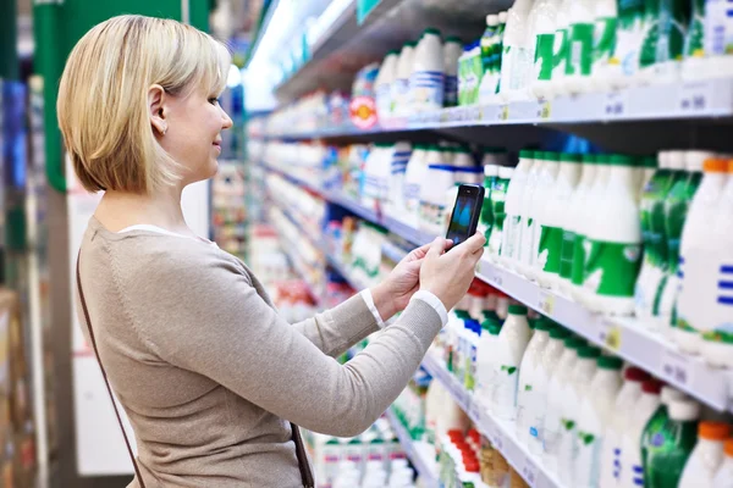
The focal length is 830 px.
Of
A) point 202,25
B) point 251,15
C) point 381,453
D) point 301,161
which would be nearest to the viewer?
point 381,453

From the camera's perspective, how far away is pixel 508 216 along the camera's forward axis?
1.88 metres

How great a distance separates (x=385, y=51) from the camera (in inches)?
159

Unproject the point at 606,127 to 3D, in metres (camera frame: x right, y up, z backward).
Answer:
(0.49, 0.24, -1.71)

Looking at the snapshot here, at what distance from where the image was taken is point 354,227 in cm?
447

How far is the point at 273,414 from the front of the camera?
1.62 m

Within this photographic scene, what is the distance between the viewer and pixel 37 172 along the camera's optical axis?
7.10 m

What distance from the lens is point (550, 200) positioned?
5.30 ft

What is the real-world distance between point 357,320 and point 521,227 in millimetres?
457

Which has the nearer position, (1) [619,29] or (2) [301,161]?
(1) [619,29]

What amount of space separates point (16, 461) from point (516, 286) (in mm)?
3343

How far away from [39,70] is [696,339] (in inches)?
144

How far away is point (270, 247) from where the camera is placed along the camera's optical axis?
30.0ft

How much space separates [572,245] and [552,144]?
105 cm

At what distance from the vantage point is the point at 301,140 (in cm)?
712

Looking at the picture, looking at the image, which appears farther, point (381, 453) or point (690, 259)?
point (381, 453)

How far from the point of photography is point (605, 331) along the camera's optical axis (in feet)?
4.21

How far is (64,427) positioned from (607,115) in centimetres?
375

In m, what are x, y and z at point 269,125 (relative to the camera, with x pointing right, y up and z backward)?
(-1.19, 1.46, -10.18)

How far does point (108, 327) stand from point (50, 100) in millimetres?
2671

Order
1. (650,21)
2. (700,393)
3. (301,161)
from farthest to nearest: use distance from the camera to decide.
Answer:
(301,161) > (650,21) > (700,393)

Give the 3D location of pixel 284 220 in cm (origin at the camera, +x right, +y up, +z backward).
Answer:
(-82, 24, -824)

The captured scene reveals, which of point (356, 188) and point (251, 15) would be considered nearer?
point (356, 188)
